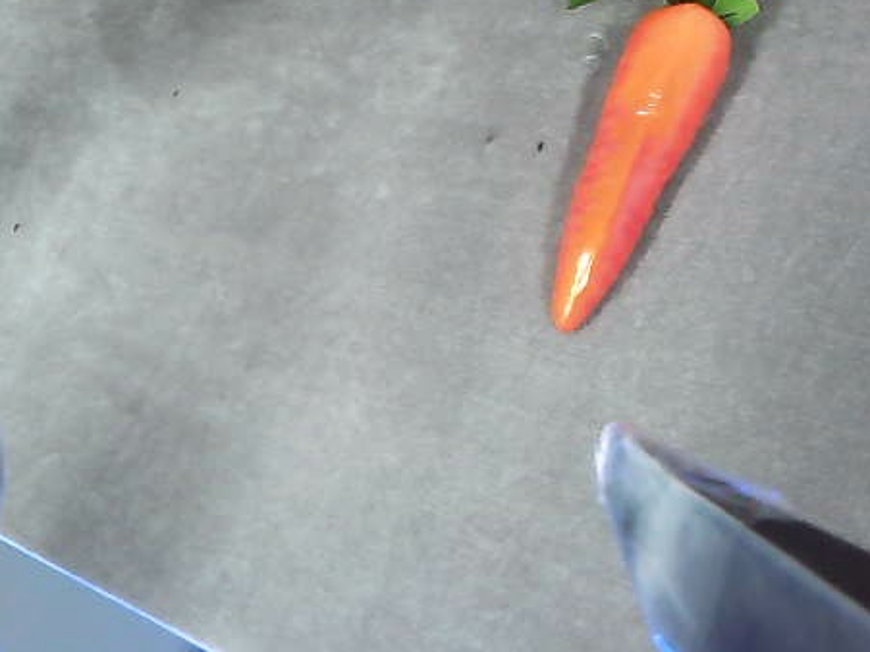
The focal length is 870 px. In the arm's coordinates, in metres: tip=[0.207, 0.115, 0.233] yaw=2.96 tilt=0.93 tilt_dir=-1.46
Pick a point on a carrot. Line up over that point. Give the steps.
Carrot: at (676, 56)
Spot straight below the gripper: (526, 635)
Offset right in the picture ~ 0.089 m
Offset up in the picture ~ 0.203 m
Picture right, in the arm's axes = (cos(yaw), sin(yaw)) = (cos(2.96), sin(2.96)) = (-0.984, 0.181)
Picture up, in the arm's axes = (-sin(yaw), cos(yaw)) = (-0.181, -0.984)
Move = offset right * picture right + offset up * picture up = 0.089 * (-0.984, 0.181) + 0.203 * (-0.181, -0.984) = (-0.124, -0.184) m
Target = tip + move = (0.207, 0.115) + (-0.124, -0.184) = (0.083, -0.069) m
Length of the move = sqrt((-0.124)**2 + (-0.184)**2) = 0.222 m
Lined up before the move (within 0.02 m)? 0.222 >= 0.02, so no
